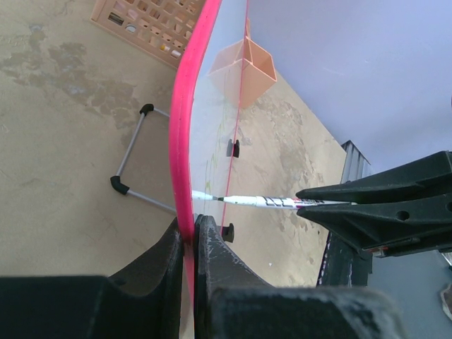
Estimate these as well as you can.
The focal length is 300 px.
the white marker at column 260, row 201 side relative to gripper (left/right)	Right
the white marker at column 260, row 201 forward offset from fingertips along the gripper's pointing direction	3in
